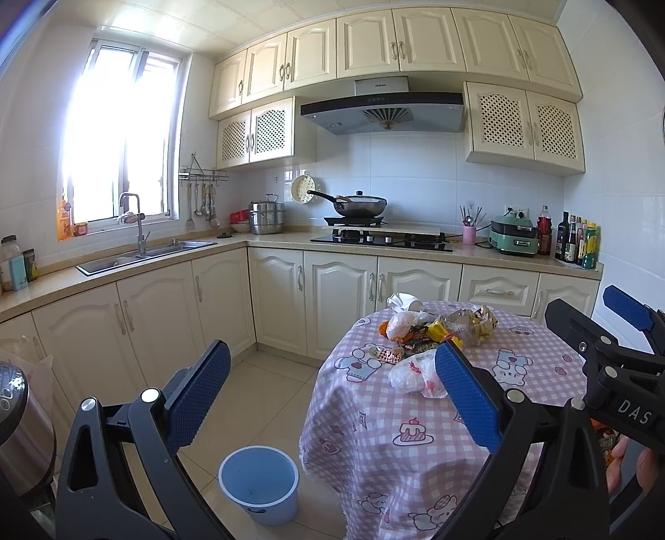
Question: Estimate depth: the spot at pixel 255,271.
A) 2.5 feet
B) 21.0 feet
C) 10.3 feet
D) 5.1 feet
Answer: D) 5.1 feet

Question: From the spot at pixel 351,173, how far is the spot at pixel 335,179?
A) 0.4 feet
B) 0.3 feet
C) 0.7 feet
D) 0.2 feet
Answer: A) 0.4 feet

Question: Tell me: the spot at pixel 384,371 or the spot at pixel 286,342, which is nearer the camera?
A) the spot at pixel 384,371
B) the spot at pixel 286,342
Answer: A) the spot at pixel 384,371

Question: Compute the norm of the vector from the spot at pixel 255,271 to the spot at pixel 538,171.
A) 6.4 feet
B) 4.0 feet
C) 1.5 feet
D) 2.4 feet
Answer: A) 6.4 feet

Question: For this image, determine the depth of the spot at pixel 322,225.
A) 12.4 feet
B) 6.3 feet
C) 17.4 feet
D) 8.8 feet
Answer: B) 6.3 feet

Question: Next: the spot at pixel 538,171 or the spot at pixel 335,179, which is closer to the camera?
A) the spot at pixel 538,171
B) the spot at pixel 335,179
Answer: A) the spot at pixel 538,171

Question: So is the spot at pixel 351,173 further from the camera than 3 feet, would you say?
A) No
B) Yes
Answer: B) Yes

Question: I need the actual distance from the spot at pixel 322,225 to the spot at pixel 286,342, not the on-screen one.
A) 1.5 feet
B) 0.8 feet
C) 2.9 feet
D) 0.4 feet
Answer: C) 2.9 feet

